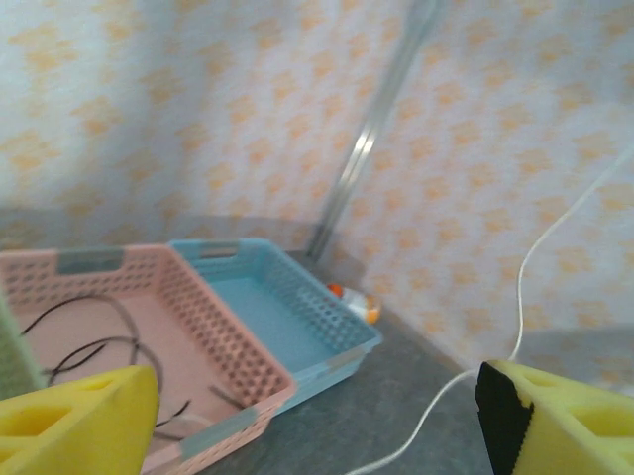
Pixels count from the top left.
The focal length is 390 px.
### Which way does the pink basket at (x=208, y=348) travel if it's shoved inward, toward the photo's middle, left or right?
right

### Sorting the image centre and the green basket at (x=21, y=378) by x descending, which comes first, the centre or the object?
the centre

